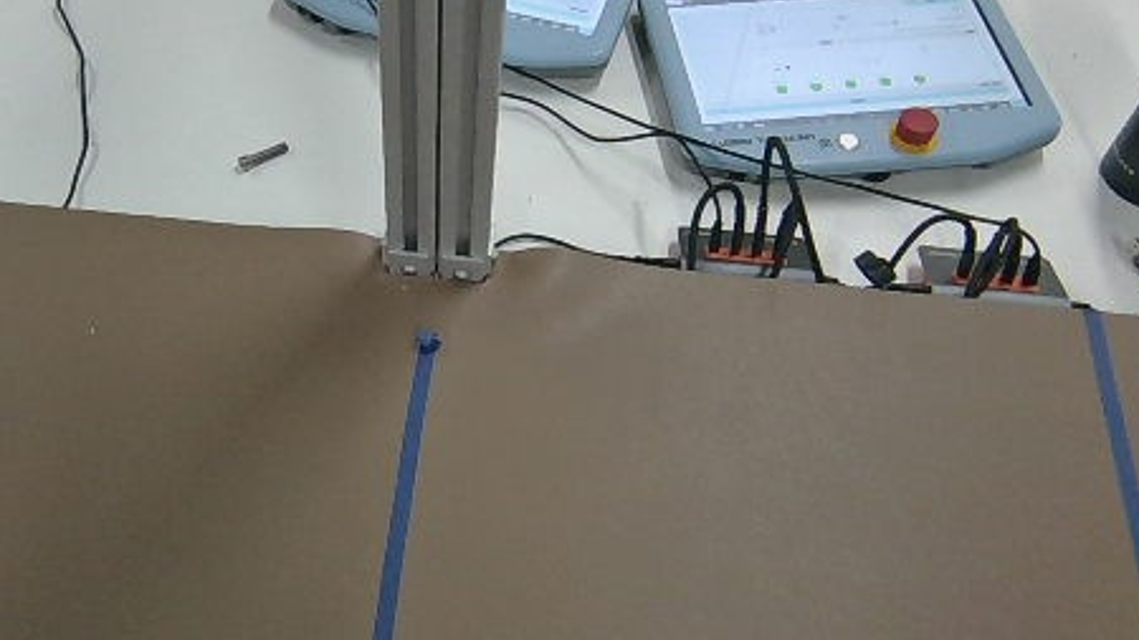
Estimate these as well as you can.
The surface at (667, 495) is 0 cm above the table.
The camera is 60 cm above the table.
